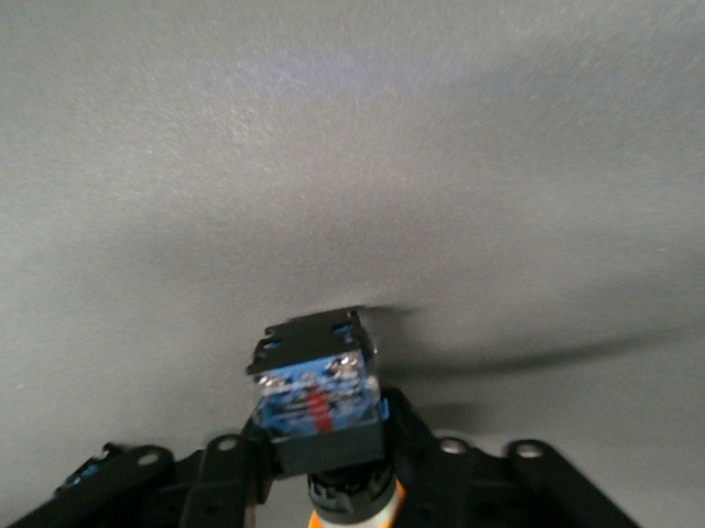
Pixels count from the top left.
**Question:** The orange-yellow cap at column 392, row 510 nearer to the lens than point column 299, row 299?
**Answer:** yes

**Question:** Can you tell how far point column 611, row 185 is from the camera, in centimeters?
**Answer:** About 11.3 cm.

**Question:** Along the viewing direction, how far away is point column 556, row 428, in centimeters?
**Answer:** I'd say 14.2 cm.

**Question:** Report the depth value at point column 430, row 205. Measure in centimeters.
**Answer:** That's 12.4 cm.

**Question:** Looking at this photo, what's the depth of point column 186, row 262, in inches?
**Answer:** 5.8 in from the camera.

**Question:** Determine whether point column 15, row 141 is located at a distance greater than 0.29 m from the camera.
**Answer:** no

